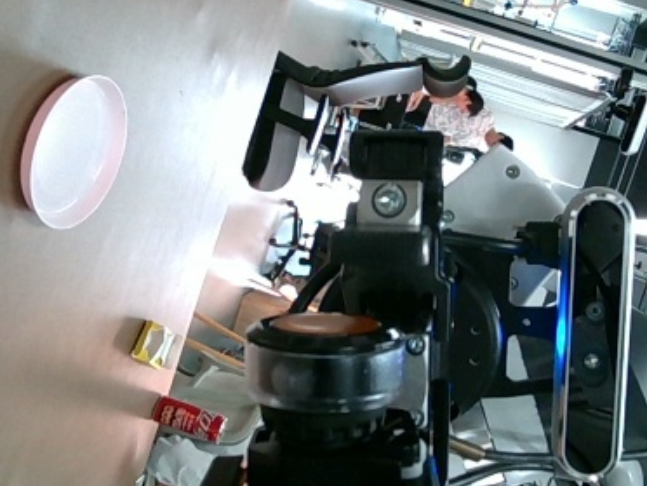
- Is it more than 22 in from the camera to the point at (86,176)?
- yes
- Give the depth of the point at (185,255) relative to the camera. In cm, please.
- 128.2 cm
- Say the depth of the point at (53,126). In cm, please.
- 73.4 cm
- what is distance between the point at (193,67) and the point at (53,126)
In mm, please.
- 347 mm
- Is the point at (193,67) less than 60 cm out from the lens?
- no
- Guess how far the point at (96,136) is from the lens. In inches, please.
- 32.7 in
